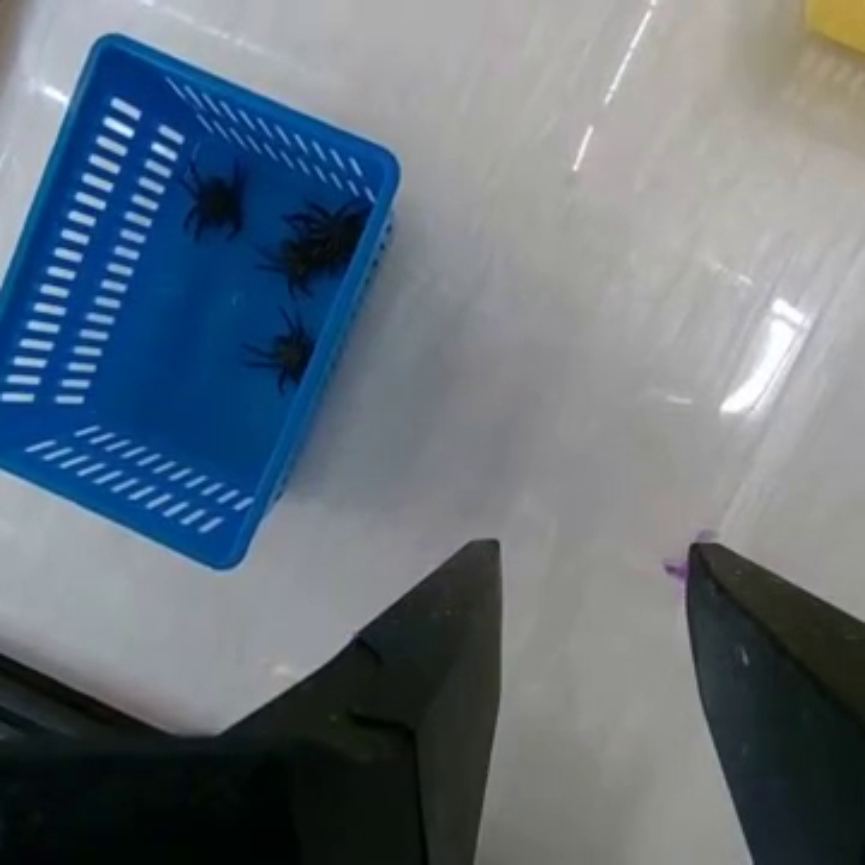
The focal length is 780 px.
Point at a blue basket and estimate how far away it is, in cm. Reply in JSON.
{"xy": [121, 409], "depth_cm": 31.6}
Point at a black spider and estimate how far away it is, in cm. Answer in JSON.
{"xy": [217, 193], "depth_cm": 30.7}
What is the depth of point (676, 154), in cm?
29.8
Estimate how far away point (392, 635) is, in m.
0.076
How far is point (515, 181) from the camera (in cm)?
30.3
